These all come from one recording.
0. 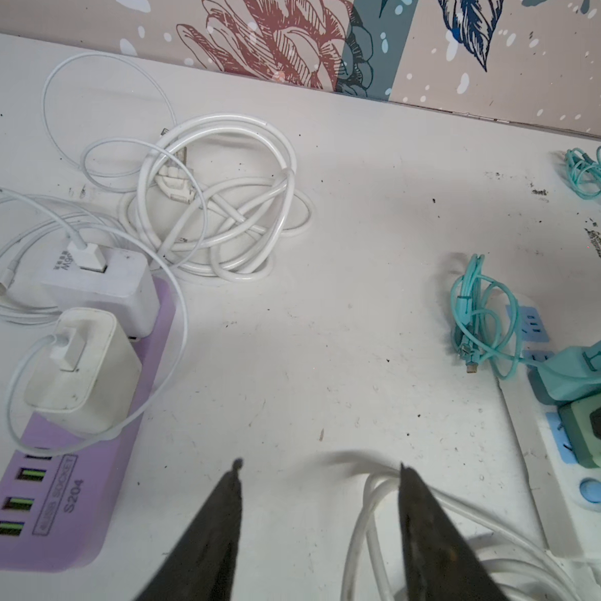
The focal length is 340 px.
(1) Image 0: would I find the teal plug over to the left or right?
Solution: right
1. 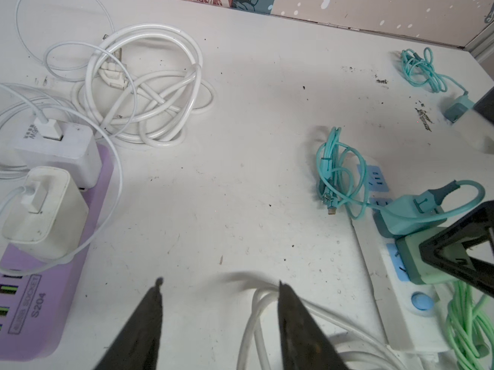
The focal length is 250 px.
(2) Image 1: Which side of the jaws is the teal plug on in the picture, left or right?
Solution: right
